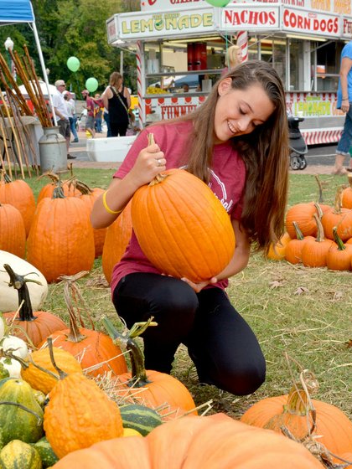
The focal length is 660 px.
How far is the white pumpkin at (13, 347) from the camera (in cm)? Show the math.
Edges: (1, 341), (28, 353)
True size ≈ 9.2 cm
Apparent size = √((28 − 1)² + (353 − 341)²) = 30 px
Depth = focal length × true size / apparent size = 660 × 9.2 / 30 = 202.4 cm
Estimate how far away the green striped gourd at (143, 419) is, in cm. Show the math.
Edges: (119, 406), (161, 424)
True size ≈ 11.0 cm
Apparent size = √((161 − 119)² + (424 − 406)²) = 46 px
Depth = focal length × true size / apparent size = 660 × 11.0 / 46 = 157.8 cm
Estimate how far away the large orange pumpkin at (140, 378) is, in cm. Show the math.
Edges: (105, 316), (197, 413)
True size ≈ 41.4 cm
Apparent size = √((197 − 105)² + (413 − 316)²) = 134 px
Depth = focal length × true size / apparent size = 660 × 41.4 / 134 = 203.9 cm
